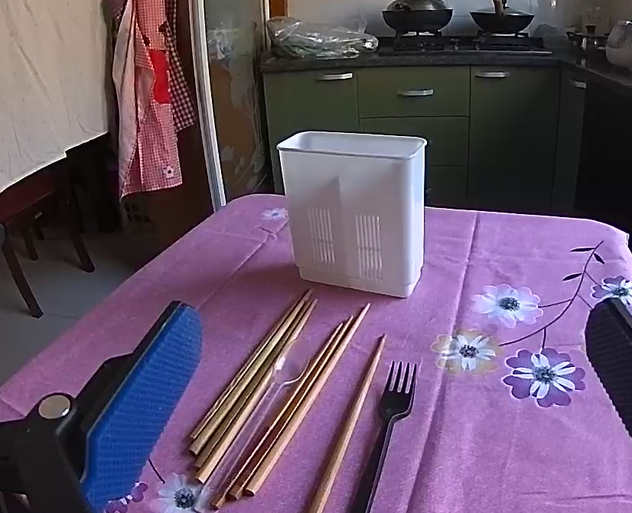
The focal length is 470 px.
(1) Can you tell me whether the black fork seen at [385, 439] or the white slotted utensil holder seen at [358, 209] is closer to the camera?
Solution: the black fork
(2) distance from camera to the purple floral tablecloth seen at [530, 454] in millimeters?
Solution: approx. 297 millimeters
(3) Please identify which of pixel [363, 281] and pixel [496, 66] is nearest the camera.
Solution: pixel [363, 281]
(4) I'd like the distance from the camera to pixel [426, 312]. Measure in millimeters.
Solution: approx. 467 millimeters
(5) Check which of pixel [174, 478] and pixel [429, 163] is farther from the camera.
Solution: pixel [429, 163]
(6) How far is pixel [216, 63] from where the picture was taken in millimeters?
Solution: approx. 1464 millimeters
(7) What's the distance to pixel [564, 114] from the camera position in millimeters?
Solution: approx. 1686 millimeters
